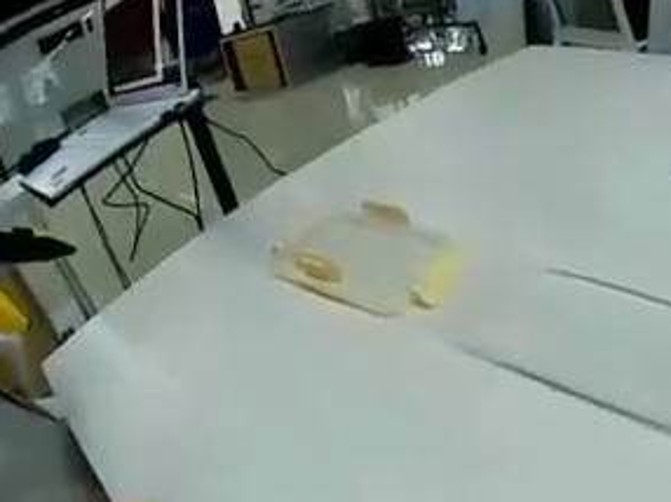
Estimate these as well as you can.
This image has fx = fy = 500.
What's the difference between how far the surface at (608, 17) is and how far the surface at (346, 435) is from the camera, in inches? Tell me briefly.
=> About 49.3 inches further away.
Give the depth of the surface at (296, 48) relative to the camera. Use inches. Tell me briefly.
=> Estimated at 166.6 inches.
What's the spatial distance between the surface at (346, 435) and the surface at (259, 355), in inches? Tell me briefly.
=> Roughly 4.7 inches in a straight line.
Depth reading at the surface at (568, 392), in inches? Tell me briefly.
=> 10.7 inches from the camera.
Guess how far the surface at (163, 181) is from the lens. Use inches. Tell me briefly.
=> Somewhere near 125.3 inches.
I need the actual distance from the surface at (568, 392) to the surface at (608, 17), not the on-screen one. Use inches. Tell me briefly.
=> It's about 73.0 inches.
Compute the depth of the surface at (416, 472) in camera coordinates. Use inches. Tell me briefly.
=> About 10.3 inches.
